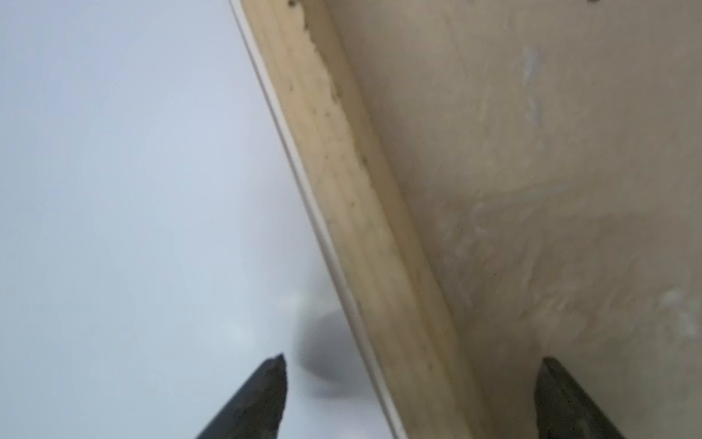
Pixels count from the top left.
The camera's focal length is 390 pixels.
farther from viewpoint the spot at x=461, y=169 vs the spot at x=124, y=141 - the spot at x=124, y=141
dist the spot at x=398, y=201 to the spot at x=461, y=169 - 1.8 centimeters
which nearer the spot at x=165, y=354 or the spot at x=398, y=201 - the spot at x=398, y=201
the spot at x=467, y=97 observed depth - 9.6 centimeters
camera distance the spot at x=65, y=22 minus the spot at x=503, y=241 - 4.0 centimeters
